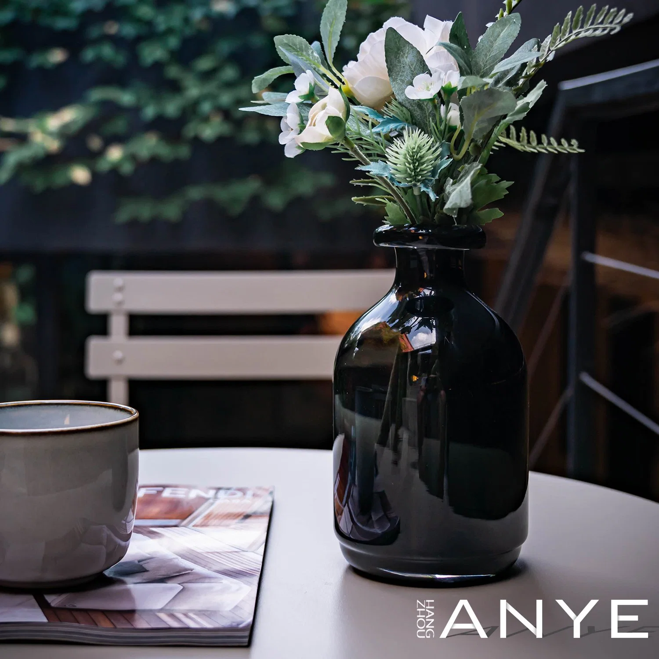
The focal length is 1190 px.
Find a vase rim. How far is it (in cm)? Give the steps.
Position in the image: (431, 237)
Edges: (373, 236), (485, 237)
Size in pixels = sqrt((485 - 373)^2 + (237 - 236)^2) = 112 px
Actual size: about 6.0 cm
Depth = focal length * actual size / size in pixels = 1190 * 6.0 / 112 = 63.8 cm
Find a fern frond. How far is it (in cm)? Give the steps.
Position in the image: (576, 32)
Edges: (514, 90), (626, 10)
Size in pixels = sqrt((626 - 514)^2 + (90 - 10)^2) = 138 px
Actual size: about 7.3 cm
Depth = focal length * actual size / size in pixels = 1190 * 7.3 / 138 = 62.9 cm
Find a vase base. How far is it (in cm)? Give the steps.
Position in the image: (432, 568)
Edges: (349, 563), (508, 569)
Size in pixels = sqrt((508 - 349)^2 + (569 - 563)^2) = 159 px
Actual size: about 8.5 cm
Depth = focal length * actual size / size in pixels = 1190 * 8.5 / 159 = 63.6 cm
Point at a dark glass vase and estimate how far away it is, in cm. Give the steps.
Position in the image: (431, 421)
Edges: (428, 229), (431, 579)
Size in pixels = sqrt((431 - 428)^2 + (579 - 229)^2) = 350 px
Actual size: about 18.6 cm
Depth = focal length * actual size / size in pixels = 1190 * 18.6 / 350 = 63.2 cm
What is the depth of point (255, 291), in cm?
157.0
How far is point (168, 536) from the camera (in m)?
0.711
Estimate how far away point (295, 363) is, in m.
1.518
